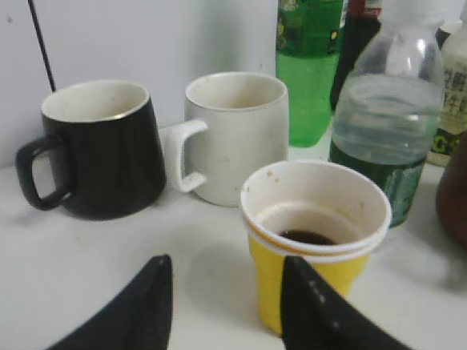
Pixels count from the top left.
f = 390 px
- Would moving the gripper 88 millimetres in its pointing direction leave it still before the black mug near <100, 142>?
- yes
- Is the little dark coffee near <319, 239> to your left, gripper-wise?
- no
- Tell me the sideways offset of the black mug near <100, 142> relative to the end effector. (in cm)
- 8.6 centimetres to the left
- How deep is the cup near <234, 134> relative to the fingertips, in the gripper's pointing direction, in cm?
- about 18.2 centimetres
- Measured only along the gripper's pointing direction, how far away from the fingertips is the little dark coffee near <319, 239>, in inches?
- about 3.9 inches
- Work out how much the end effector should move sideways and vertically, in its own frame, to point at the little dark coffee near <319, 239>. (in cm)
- 5.5 centimetres to the right; 3.8 centimetres down
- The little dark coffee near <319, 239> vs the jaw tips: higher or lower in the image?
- higher
